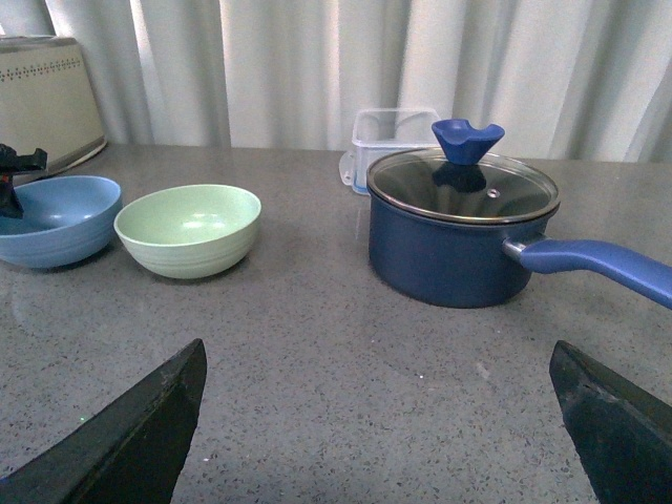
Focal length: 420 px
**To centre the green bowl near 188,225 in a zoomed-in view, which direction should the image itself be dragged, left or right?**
Right

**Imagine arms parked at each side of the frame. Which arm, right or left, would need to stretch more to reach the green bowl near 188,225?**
Right

